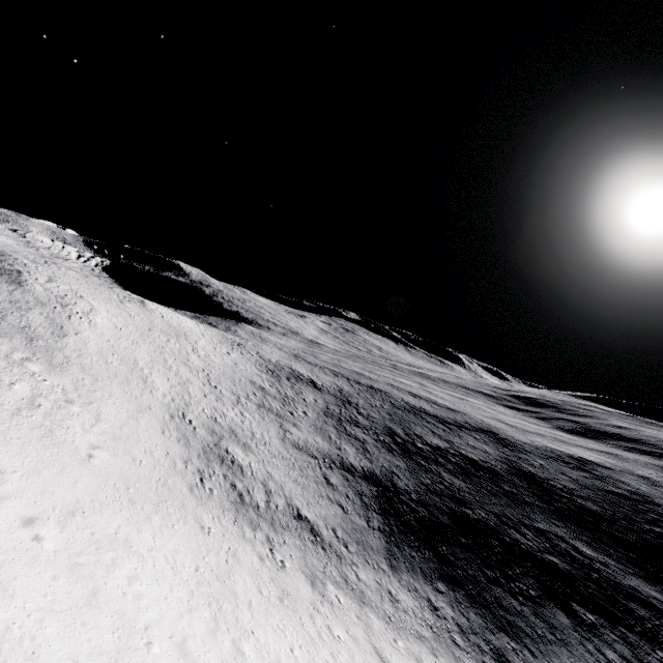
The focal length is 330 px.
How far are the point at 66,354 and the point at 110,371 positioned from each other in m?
3.76

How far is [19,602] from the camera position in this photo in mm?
10484

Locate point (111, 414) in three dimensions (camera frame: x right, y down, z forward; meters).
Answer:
(-17.85, 6.76, 26.88)

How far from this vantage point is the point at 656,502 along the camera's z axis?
53906 mm

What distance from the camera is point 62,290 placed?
38719mm

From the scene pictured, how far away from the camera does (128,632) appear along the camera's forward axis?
12.0m

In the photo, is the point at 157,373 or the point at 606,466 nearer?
the point at 157,373

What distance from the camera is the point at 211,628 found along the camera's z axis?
589 inches

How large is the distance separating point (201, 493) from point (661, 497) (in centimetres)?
7497

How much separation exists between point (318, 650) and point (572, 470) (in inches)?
2529

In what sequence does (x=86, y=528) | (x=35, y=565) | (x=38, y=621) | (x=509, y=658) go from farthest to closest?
(x=509, y=658) > (x=86, y=528) > (x=35, y=565) > (x=38, y=621)

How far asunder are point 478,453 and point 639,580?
2646 centimetres

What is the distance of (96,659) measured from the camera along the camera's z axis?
10273 mm

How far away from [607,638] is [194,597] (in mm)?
33478

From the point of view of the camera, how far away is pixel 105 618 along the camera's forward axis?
38.9ft

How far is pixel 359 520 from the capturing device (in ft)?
112

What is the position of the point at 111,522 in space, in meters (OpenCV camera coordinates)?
(-11.62, 10.09, 17.50)

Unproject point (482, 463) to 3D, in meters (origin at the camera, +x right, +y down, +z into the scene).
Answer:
(25.69, 22.51, 56.50)

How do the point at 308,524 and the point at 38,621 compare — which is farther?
the point at 308,524

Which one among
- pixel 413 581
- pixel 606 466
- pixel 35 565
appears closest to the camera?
pixel 35 565

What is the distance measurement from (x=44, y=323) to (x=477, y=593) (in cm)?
4636

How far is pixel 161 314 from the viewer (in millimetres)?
56219

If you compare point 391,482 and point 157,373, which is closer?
point 157,373
